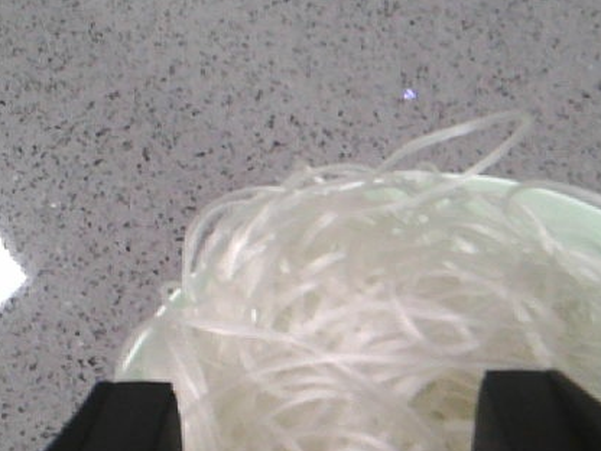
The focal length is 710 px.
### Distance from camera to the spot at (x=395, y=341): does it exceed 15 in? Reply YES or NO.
NO

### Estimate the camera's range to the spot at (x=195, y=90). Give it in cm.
28.3 cm

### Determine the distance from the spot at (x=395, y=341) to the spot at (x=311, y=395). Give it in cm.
2.7 cm

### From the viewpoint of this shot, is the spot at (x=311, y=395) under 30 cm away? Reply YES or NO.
YES

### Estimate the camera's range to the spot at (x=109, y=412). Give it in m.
0.098 m

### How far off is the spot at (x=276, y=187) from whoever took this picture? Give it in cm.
25.1 cm

